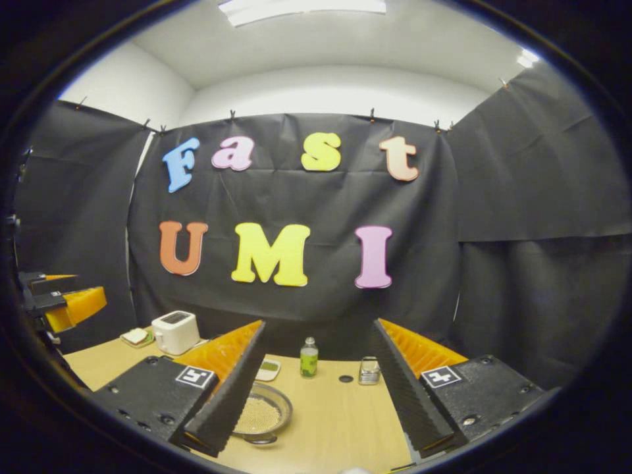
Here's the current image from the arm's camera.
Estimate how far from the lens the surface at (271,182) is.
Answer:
About 38.7in from the camera.
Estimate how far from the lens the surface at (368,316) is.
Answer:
About 33.8in from the camera.
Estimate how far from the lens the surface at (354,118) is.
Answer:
About 39.3in from the camera.
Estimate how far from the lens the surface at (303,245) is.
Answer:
About 36.6in from the camera.
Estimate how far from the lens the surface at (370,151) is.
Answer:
About 37.9in from the camera.
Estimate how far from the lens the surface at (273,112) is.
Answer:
About 42.5in from the camera.
